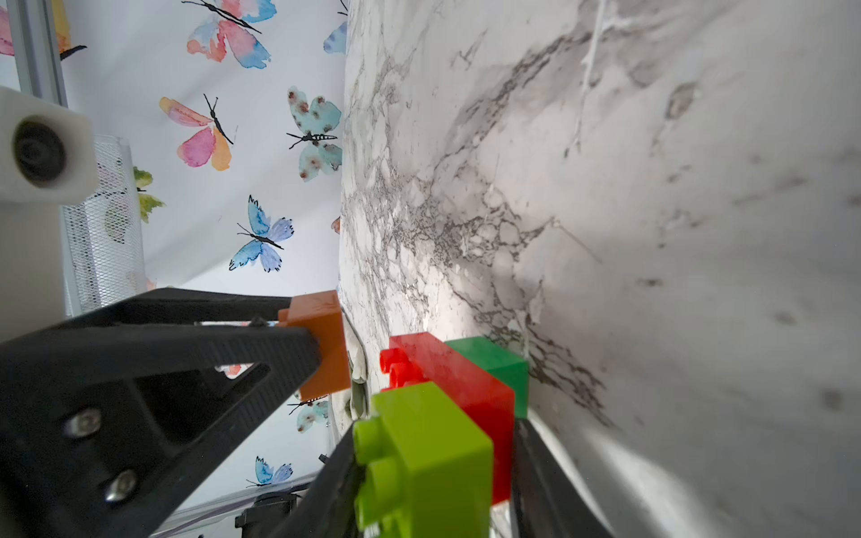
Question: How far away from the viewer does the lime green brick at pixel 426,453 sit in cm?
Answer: 6

